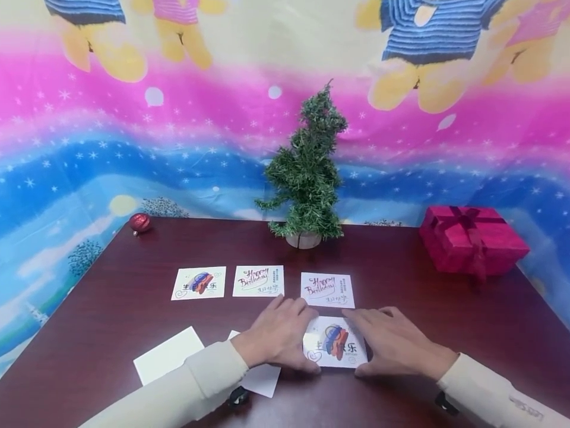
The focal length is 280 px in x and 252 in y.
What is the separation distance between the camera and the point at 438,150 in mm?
649

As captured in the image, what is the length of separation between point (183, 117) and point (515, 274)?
84.3 cm

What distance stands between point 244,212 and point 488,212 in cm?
59.6

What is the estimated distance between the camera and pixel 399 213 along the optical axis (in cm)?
77.2

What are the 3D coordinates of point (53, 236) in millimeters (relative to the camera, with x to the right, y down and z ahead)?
(-469, 51, 544)

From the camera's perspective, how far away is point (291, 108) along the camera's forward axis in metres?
0.591

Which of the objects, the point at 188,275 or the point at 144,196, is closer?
the point at 188,275

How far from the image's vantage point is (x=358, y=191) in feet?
2.420

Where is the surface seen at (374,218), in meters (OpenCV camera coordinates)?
(0.247, 0.015, 0.786)

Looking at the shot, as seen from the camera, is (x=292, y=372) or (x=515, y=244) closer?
(x=292, y=372)

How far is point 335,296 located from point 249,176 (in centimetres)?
38.2

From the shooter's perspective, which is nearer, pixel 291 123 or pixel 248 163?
pixel 291 123

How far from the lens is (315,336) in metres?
0.483

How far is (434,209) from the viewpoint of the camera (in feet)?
2.295

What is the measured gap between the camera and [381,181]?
69.8 centimetres

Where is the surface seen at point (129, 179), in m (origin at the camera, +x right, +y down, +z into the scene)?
(-0.408, -0.100, 0.716)

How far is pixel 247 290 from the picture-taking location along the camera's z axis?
597 mm

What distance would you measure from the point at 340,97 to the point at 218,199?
39.7 cm

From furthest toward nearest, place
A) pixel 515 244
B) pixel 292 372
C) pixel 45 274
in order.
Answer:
pixel 515 244 → pixel 45 274 → pixel 292 372

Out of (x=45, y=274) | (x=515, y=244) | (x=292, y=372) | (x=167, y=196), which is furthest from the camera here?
(x=167, y=196)

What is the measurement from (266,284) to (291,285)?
0.055m

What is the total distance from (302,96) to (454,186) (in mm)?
449

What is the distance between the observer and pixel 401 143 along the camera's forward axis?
1.980ft
